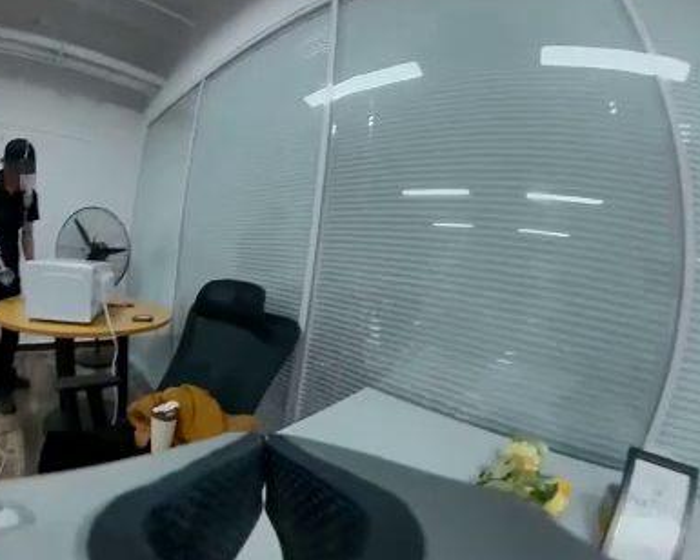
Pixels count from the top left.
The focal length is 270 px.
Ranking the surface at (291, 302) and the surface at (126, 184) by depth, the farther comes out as the surface at (126, 184).
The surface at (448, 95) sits 797mm from the camera.
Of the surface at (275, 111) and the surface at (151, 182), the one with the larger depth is the surface at (151, 182).
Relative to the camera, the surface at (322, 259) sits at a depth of 994mm.
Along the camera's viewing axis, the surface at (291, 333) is 963mm out.
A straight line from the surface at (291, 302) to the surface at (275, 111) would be 901mm long.
